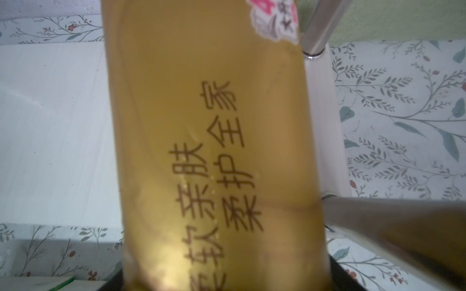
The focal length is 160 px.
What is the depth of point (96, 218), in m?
0.150
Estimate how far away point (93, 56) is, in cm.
19.8
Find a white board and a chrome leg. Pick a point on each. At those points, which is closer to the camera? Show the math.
White board: pixel (50, 126), depth ≈ 18.0 cm
Chrome leg: pixel (320, 25), depth ≈ 15.1 cm
Depths: 15.1 < 18.0
Answer: chrome leg
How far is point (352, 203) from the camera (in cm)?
10.8
